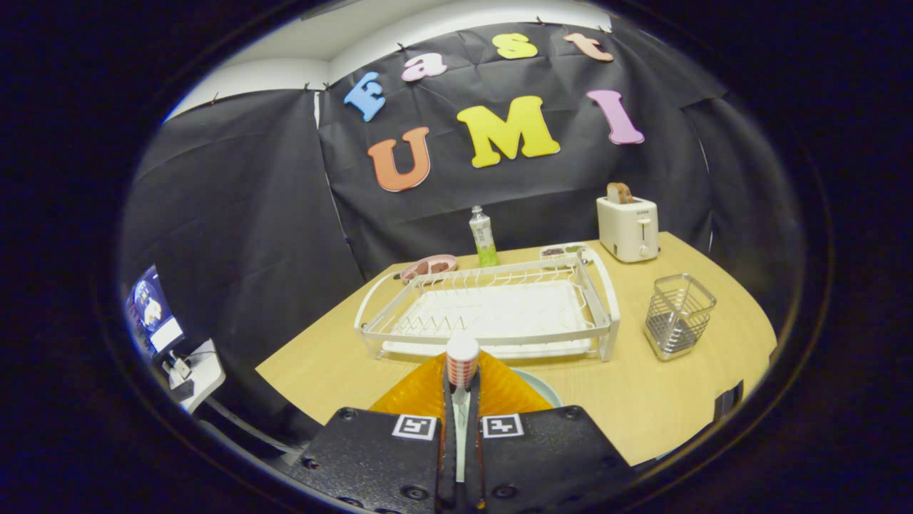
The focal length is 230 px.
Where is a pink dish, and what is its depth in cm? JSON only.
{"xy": [431, 262], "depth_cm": 87.4}
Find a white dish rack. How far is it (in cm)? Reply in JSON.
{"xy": [492, 311], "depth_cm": 46.1}
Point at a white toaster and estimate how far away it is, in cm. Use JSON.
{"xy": [628, 226], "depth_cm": 47.3}
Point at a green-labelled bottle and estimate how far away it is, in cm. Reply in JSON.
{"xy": [483, 238], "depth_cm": 67.6}
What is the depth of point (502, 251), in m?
0.883
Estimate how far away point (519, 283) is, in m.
0.555
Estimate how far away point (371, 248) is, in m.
1.134
